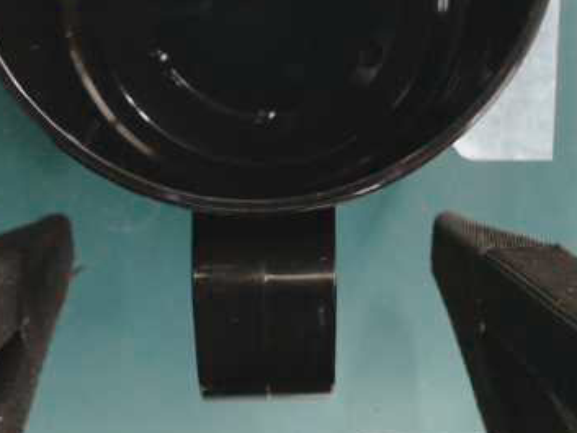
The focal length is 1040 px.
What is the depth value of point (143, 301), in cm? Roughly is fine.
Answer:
18
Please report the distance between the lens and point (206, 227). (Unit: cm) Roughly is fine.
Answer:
13
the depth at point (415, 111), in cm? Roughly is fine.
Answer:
15
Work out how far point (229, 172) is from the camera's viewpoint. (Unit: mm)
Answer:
153
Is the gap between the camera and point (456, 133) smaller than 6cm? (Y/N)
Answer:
N.
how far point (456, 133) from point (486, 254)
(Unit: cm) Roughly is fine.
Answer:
2
